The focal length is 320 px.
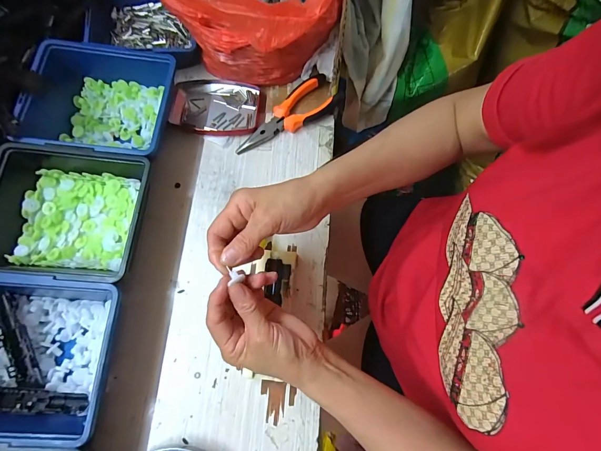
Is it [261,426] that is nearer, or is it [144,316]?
[261,426]

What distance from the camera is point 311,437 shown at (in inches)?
13.35

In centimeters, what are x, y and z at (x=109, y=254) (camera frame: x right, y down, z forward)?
(-22.3, 3.3, 37.5)

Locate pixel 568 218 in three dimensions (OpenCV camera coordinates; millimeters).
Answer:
(169, -4, 203)

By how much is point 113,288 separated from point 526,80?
414mm

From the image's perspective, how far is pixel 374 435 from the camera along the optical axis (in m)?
0.28

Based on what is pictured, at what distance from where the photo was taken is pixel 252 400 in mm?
350

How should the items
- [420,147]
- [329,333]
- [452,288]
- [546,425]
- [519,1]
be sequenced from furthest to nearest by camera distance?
[329,333]
[519,1]
[420,147]
[452,288]
[546,425]

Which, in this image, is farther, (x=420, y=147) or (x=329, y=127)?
(x=329, y=127)

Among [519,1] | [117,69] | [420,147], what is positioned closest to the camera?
[420,147]

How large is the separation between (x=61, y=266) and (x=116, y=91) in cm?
24.5

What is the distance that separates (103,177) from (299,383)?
329 mm

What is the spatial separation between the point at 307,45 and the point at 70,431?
1.626 feet

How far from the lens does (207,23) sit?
0.39 m

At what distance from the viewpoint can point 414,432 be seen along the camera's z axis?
28.0 cm

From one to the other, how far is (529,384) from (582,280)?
0.07 m

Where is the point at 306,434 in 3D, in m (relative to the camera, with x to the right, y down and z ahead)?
(0.006, 0.221, 0.340)

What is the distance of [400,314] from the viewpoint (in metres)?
0.38

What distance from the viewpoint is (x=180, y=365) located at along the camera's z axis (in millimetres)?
362

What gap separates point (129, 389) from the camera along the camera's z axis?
36.0 cm

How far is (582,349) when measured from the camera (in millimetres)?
184

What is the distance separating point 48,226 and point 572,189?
0.50 metres
